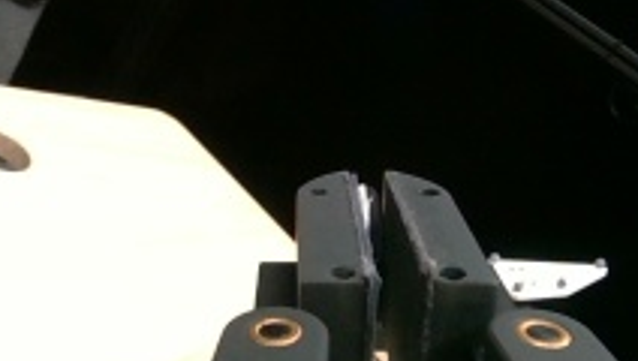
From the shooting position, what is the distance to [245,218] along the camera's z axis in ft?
1.946

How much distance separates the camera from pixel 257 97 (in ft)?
5.385

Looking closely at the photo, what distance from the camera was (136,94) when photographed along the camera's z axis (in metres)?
1.719

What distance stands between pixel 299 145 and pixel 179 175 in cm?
100.9

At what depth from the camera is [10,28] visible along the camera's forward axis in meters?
2.279

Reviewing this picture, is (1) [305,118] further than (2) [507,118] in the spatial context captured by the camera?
Yes

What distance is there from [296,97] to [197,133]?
32.4 cm

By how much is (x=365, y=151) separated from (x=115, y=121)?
0.944m

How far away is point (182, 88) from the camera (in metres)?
1.764

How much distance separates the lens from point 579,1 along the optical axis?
4.073 ft

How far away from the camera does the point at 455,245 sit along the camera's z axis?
0.085 meters

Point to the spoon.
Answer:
(365,218)

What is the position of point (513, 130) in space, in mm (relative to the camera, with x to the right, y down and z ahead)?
(389, -99, 1319)

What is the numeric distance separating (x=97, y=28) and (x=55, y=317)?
136.3 cm

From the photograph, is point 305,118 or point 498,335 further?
point 305,118

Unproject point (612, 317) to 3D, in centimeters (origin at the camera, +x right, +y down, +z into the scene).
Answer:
(55.0, 25.8, 122.9)

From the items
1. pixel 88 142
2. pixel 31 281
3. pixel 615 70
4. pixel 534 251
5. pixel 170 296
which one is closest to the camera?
pixel 31 281

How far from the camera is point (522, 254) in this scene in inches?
51.85
